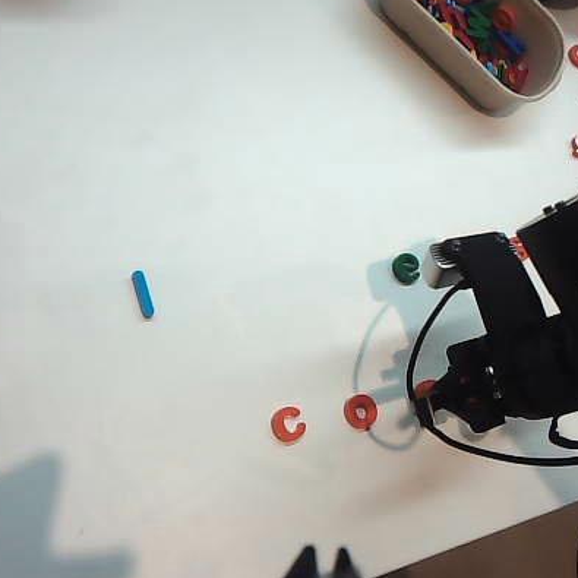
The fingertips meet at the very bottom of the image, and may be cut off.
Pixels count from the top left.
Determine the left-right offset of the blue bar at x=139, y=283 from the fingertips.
left by 15.7 centimetres
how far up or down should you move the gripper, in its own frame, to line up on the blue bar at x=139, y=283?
down by 11.9 centimetres
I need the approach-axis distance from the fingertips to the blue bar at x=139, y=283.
32.4 centimetres
